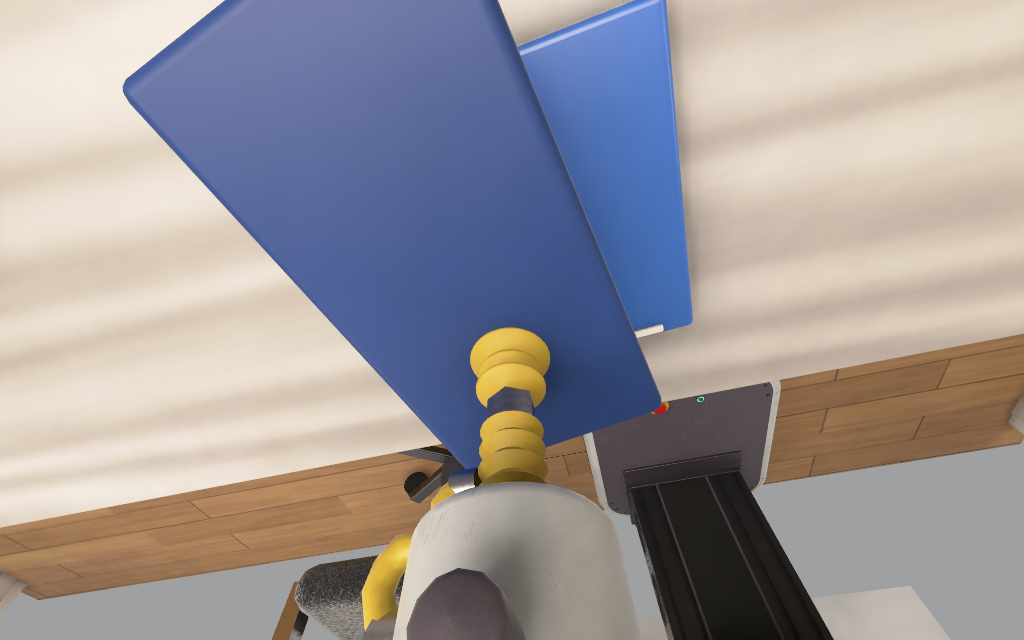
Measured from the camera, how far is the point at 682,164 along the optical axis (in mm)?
156

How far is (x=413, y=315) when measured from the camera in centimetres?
11.5

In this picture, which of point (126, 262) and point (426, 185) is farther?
point (126, 262)

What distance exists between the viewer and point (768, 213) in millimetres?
168

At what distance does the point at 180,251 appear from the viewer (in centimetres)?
17.2

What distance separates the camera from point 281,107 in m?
0.086

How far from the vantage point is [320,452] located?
249 millimetres

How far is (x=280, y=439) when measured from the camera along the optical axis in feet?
0.791

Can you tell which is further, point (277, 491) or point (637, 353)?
point (277, 491)

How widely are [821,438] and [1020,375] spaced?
59.1 centimetres

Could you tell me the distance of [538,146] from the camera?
9.1 centimetres

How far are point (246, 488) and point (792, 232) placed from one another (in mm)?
1895

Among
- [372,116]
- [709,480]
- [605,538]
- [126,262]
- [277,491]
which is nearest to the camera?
[605,538]

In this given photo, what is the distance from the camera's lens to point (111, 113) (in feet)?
0.467

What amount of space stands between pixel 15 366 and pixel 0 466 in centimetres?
10.4

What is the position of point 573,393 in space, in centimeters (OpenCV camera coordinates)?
(2.1, 2.5, 13.3)

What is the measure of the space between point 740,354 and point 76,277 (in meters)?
0.318

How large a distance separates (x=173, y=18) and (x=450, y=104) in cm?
11.5

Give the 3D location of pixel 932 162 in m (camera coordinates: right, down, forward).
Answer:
(0.166, -0.062, 0.157)

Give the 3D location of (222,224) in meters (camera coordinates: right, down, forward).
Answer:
(-0.120, -0.040, 0.166)

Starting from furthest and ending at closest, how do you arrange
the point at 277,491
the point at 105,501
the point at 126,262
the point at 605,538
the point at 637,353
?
1. the point at 277,491
2. the point at 105,501
3. the point at 126,262
4. the point at 637,353
5. the point at 605,538

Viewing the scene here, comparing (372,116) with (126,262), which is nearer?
(372,116)

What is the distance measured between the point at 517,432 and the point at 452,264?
4.6 centimetres
